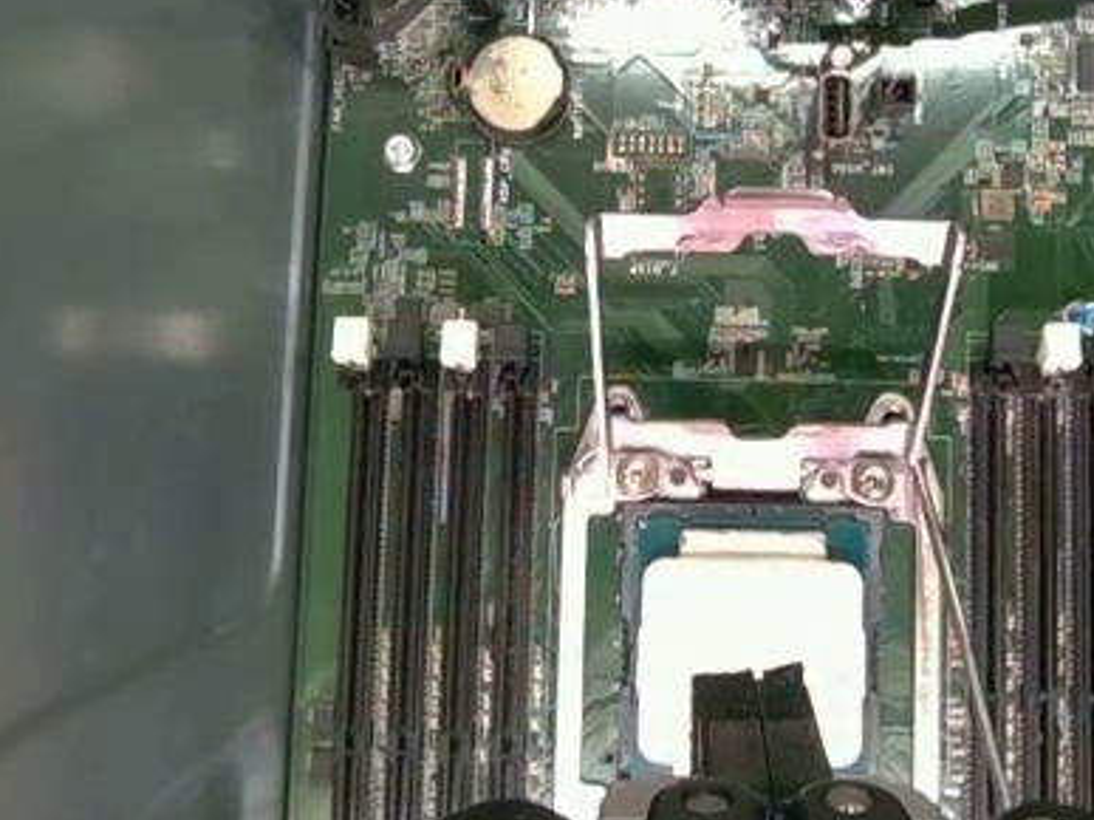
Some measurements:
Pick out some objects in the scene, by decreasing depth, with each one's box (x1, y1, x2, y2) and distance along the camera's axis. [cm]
- black ram slot: [486, 328, 537, 800]; 22.4 cm
- black ram slot: [438, 370, 489, 814]; 22.3 cm
- metal cpu socket bracket: [554, 189, 964, 820]; 22.1 cm

